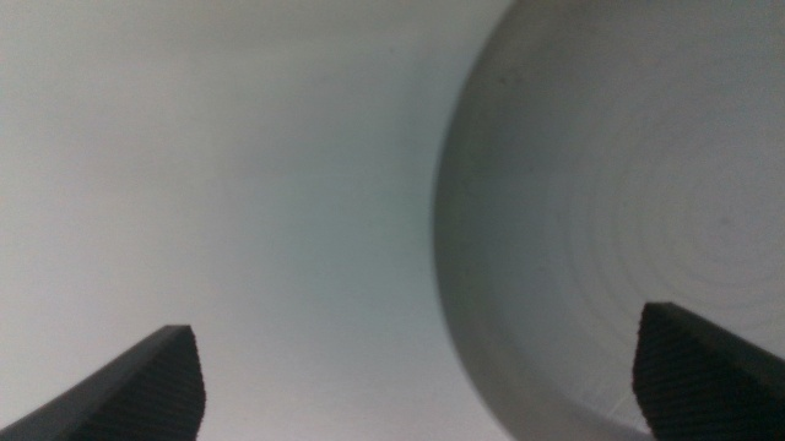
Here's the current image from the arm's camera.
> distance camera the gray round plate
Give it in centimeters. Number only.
16.2
